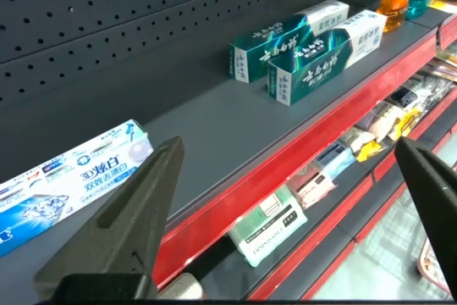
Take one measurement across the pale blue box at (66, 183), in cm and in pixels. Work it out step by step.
True size ≈ 5.3 cm
Opposite edges: (52, 158), (81, 208)
Apparent size = √((81 - 52)² + (208 - 158)²) = 58 px
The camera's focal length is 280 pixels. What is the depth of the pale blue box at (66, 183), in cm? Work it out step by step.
Distance = focal length · true size / apparent size = 280 · 5.3 / 58 = 25.6 cm
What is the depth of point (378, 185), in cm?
121.2
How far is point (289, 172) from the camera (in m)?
0.329
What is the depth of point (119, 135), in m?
0.275
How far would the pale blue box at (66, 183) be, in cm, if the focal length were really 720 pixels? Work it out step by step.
Distance = focal length · true size / apparent size = 720 · 5.3 / 58 = 65.8 cm
